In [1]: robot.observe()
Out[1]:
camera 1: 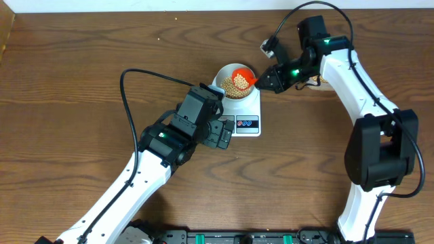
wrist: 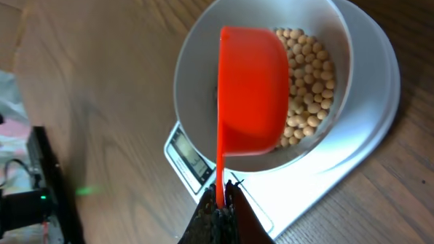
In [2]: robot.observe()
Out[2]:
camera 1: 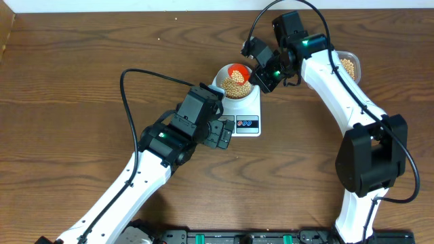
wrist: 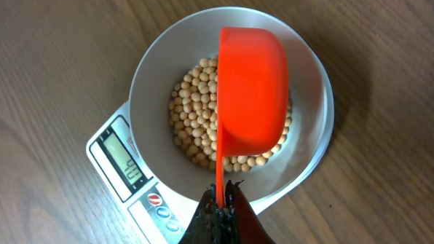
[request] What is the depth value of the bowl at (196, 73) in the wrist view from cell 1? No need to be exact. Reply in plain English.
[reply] The distance from the camera to the bowl at (196, 73) in the wrist view from cell 1 is 18 cm.
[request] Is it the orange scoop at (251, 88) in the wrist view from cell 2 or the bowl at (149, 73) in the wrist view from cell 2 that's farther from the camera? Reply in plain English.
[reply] In terms of distance to the camera, between the orange scoop at (251, 88) in the wrist view from cell 2 and the bowl at (149, 73) in the wrist view from cell 2 the larger belongs to the bowl.
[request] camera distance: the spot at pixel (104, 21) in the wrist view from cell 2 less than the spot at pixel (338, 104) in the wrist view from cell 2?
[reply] Nope.
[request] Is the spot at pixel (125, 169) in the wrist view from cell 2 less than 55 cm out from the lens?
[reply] Yep.
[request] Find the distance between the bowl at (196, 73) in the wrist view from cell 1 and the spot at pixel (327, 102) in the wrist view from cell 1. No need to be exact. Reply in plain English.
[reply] distance from the bowl at (196, 73) in the wrist view from cell 1 to the spot at pixel (327, 102) in the wrist view from cell 1 is roughly 10 cm
